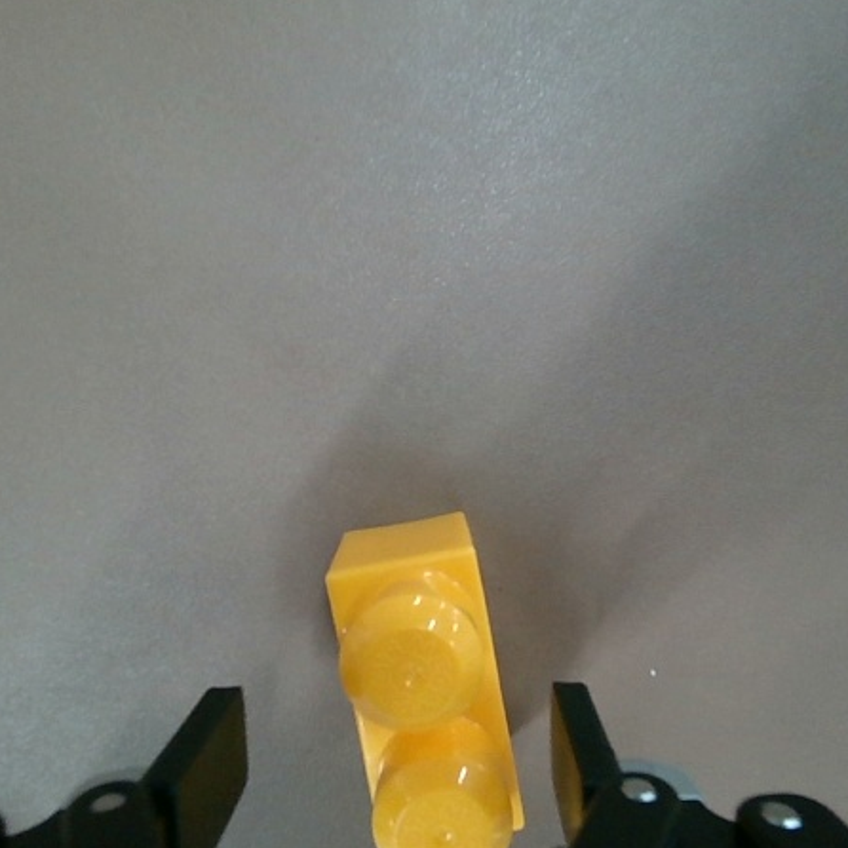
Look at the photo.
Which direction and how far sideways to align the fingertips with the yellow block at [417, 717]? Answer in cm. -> right: 0.5
